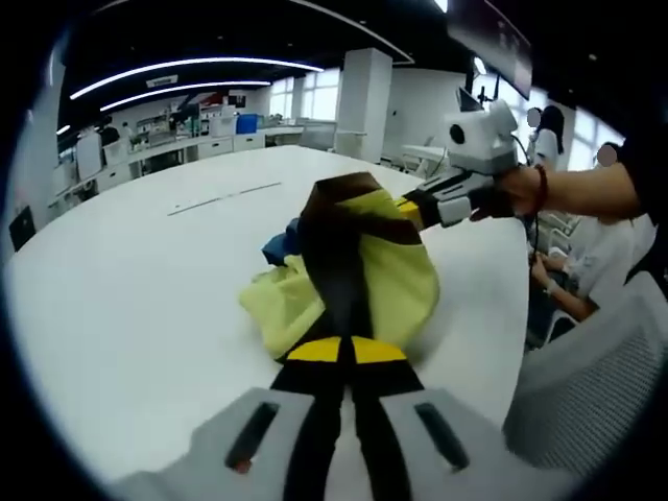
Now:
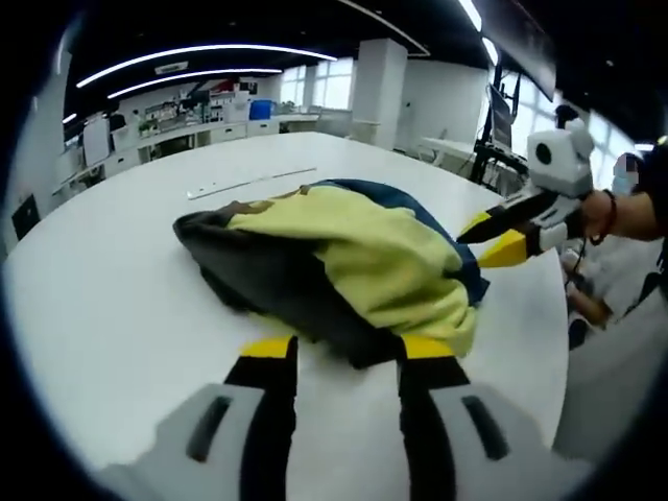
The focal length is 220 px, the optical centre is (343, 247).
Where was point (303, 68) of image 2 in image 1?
[291, 80]
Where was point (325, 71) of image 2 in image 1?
[312, 82]
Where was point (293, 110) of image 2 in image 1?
[282, 122]
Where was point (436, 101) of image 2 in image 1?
[422, 109]
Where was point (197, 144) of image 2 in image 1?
[187, 159]
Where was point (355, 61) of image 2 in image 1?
[341, 71]
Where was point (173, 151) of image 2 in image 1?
[163, 167]
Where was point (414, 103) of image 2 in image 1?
[401, 112]
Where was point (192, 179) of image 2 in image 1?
[175, 195]
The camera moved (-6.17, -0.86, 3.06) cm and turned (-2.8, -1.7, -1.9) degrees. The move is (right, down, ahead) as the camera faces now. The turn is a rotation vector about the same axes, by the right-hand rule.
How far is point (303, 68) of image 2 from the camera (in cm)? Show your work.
In image 1: (291, 80)
Lens distortion: too large to triangulate
Estimated depth ≈ 465.2 cm
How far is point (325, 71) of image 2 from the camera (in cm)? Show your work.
In image 1: (312, 82)
Lens distortion: too large to triangulate
Estimated depth ≈ 432.8 cm
